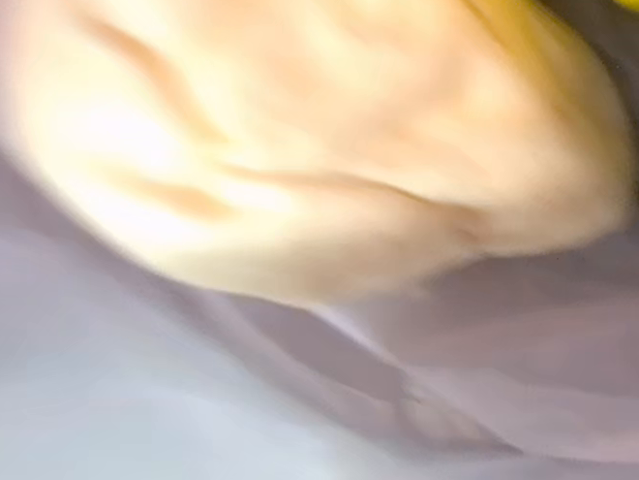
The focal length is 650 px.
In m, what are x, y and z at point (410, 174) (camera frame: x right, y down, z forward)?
(0.012, -0.008, 0.088)

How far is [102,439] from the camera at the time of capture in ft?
0.624

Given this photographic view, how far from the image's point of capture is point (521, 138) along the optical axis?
8.6 cm

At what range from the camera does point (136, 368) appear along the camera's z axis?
18.1cm

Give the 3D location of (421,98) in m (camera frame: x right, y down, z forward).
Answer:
(0.013, -0.017, 0.084)

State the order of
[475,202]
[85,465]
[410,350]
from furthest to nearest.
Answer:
[85,465] → [410,350] → [475,202]

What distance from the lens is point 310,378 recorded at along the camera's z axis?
15.6cm

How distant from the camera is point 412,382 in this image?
0.142m

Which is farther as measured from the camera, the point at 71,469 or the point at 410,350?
the point at 71,469

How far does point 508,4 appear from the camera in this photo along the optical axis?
85 mm

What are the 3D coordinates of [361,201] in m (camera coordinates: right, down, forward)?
(0.006, -0.005, 0.089)

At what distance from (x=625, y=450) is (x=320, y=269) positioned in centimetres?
7.3

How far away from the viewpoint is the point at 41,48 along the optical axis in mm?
94

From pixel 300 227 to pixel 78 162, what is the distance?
2.7 centimetres

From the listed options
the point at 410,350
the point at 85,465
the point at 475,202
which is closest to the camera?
the point at 475,202

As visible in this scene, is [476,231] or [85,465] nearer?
[476,231]

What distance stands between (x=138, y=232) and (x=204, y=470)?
0.314ft

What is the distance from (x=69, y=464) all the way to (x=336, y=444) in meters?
0.077

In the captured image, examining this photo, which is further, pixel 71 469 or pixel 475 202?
pixel 71 469

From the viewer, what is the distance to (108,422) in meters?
0.188

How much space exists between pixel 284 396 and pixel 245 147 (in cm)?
8.6

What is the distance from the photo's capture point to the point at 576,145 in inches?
3.51

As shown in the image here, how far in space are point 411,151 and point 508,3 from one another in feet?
0.077
